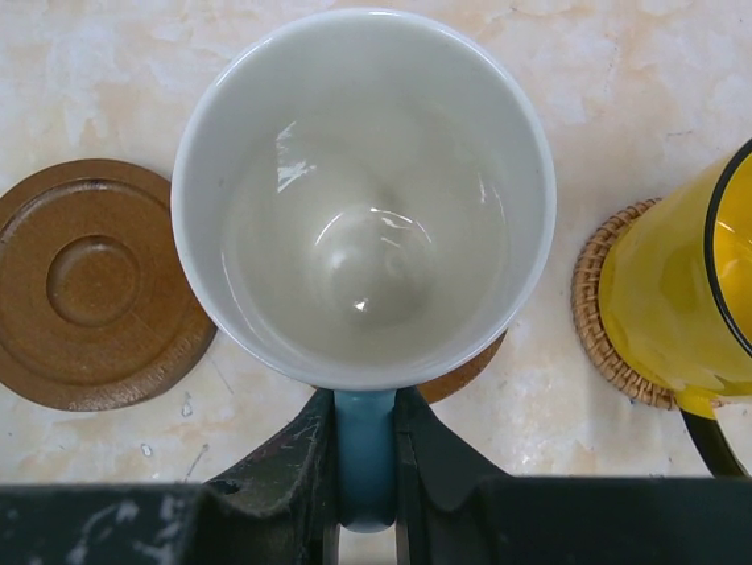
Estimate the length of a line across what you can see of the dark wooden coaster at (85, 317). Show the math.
Actual span ~ 10.7 cm
Edges: (40, 171), (114, 407)
Span in pixels = sqrt((114 - 40)**2 + (407 - 171)**2) = 247 px
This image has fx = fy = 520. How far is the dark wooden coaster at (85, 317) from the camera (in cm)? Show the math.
Depth = focal length * actual span / span in pixels = 520 * 10.7 / 247 = 22.5 cm
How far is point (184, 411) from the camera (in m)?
0.22
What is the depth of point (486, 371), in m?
0.23
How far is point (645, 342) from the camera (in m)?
0.19
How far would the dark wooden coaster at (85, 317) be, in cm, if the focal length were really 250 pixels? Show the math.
Depth = focal length * actual span / span in pixels = 250 * 10.7 / 247 = 10.8 cm
